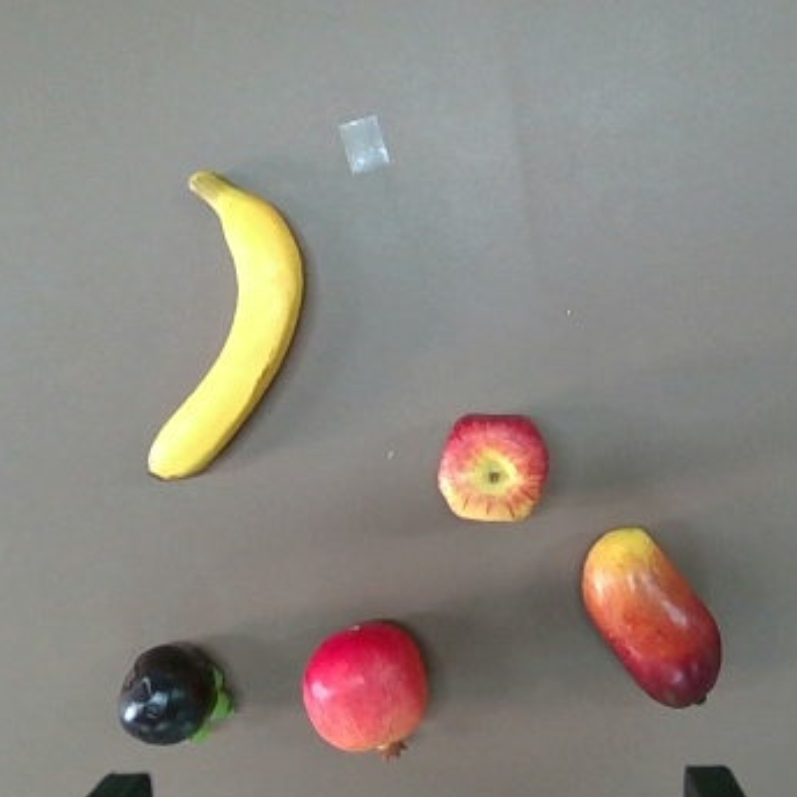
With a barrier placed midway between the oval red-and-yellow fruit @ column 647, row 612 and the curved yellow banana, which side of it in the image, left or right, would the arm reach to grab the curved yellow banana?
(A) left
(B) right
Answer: A
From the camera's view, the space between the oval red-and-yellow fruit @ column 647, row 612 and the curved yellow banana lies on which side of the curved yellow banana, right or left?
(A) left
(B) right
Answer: B
